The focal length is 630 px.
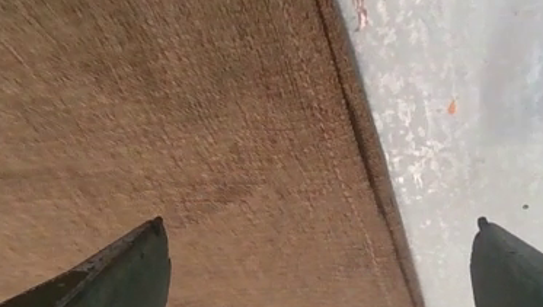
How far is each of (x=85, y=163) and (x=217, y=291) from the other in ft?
0.239

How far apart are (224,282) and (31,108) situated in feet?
0.297

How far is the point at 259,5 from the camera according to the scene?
5.01 inches

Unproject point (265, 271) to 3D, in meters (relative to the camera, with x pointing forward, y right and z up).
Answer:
(0.210, -0.001, -0.039)

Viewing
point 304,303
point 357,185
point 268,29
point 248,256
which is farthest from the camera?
point 304,303

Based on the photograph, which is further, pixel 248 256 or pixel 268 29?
pixel 248 256

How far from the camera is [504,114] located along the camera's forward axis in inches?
5.70

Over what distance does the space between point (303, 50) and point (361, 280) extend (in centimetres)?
9.9

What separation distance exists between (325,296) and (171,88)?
0.103 m

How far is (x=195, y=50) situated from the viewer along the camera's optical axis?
141 millimetres

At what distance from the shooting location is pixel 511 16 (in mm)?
125

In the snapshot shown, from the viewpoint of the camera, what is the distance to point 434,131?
15.3cm

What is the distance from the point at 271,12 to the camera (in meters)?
0.128

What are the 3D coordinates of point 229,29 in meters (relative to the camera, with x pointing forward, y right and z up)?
(0.134, -0.009, 0.026)

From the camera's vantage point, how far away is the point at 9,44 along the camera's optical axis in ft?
0.483

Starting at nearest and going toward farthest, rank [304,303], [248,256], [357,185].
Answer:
[357,185], [248,256], [304,303]

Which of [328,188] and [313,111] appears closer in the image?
[313,111]

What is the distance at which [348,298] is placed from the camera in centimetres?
21.6

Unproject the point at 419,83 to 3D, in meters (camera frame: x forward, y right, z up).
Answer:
(0.142, 0.034, 0.016)

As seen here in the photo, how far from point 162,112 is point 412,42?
63mm

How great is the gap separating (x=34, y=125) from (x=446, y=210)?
0.114 meters

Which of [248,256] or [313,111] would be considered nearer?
[313,111]

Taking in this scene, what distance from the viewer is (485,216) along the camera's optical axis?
0.174 m
